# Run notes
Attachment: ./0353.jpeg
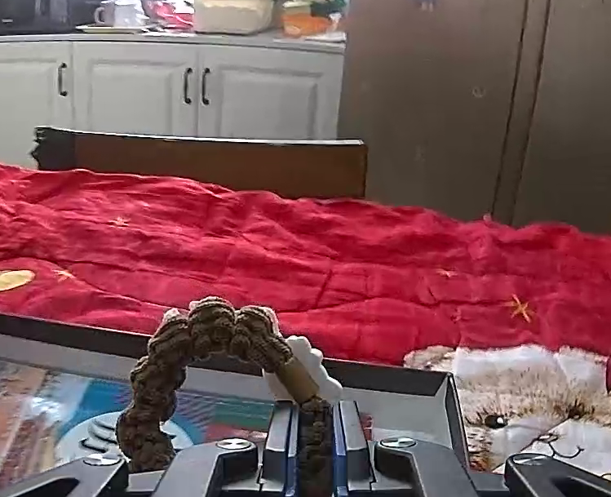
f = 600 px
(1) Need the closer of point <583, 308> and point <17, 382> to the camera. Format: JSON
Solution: {"answer": "point <17, 382>"}
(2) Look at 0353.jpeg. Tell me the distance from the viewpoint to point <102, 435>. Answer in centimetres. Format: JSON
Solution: {"answer_cm": 28.8}
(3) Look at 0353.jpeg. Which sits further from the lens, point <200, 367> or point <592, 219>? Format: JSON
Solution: {"answer": "point <592, 219>"}
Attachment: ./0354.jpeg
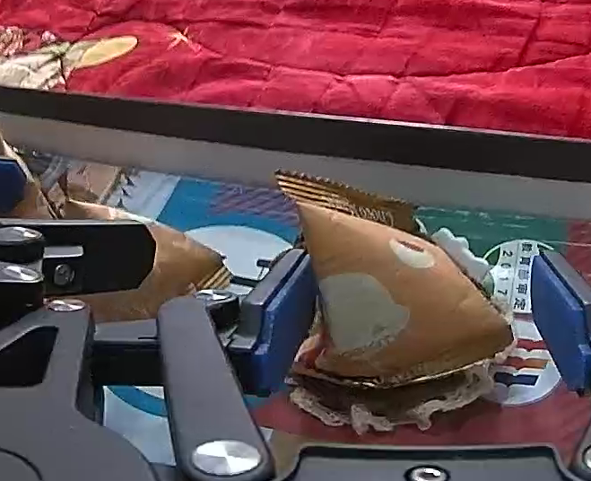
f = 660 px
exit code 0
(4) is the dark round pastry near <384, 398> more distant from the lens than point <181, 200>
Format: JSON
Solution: {"answer": false}
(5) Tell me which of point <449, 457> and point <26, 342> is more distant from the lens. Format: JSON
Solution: {"answer": "point <26, 342>"}
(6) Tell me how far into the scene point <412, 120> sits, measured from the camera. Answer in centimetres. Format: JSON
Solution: {"answer_cm": 27.8}
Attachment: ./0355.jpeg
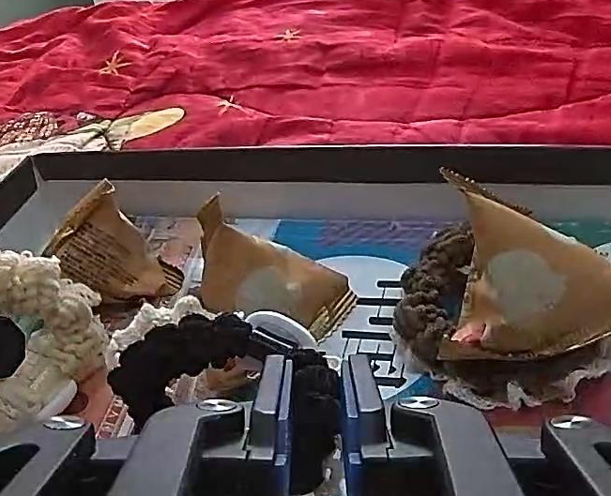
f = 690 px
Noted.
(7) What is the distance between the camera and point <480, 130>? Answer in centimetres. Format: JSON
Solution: {"answer_cm": 32.3}
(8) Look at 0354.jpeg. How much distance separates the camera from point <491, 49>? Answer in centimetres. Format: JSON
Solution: {"answer_cm": 31.3}
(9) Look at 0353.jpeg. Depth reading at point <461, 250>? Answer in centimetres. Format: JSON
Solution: {"answer_cm": 52.8}
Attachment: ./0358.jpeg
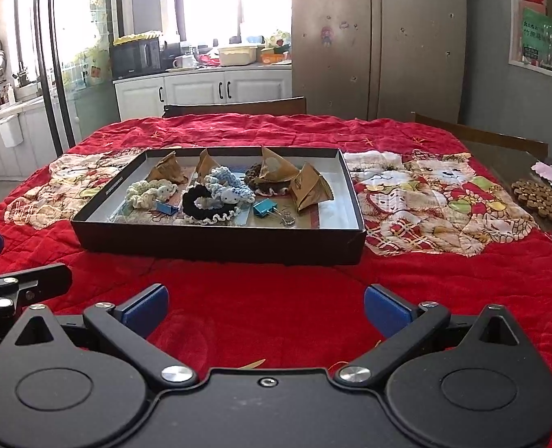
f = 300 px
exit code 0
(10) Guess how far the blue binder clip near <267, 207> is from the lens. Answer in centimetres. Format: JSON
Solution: {"answer_cm": 35.8}
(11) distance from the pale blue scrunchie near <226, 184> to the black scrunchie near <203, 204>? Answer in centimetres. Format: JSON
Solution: {"answer_cm": 4.9}
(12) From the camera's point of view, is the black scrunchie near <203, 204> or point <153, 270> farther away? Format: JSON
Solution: {"answer": "black scrunchie near <203, 204>"}
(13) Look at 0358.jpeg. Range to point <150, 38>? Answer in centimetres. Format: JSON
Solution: {"answer_cm": 168.1}
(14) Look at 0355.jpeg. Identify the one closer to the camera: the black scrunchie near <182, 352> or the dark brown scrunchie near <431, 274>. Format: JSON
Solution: {"answer": "black scrunchie"}
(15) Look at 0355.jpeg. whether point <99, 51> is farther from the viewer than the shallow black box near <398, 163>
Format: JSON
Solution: {"answer": true}
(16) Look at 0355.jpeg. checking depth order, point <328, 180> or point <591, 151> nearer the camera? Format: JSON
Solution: {"answer": "point <591, 151>"}
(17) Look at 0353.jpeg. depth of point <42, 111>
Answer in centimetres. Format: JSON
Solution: {"answer_cm": 190.4}
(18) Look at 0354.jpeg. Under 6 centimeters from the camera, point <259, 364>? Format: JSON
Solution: {"answer": false}
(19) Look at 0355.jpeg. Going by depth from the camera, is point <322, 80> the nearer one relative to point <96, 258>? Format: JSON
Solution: {"answer": false}
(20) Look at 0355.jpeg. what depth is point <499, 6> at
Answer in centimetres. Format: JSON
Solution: {"answer_cm": 45.8}
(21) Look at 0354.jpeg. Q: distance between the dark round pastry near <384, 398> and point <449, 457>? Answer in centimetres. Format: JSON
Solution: {"answer_cm": 10.9}
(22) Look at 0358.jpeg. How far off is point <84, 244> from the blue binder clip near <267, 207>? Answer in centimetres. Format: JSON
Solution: {"answer_cm": 22.6}
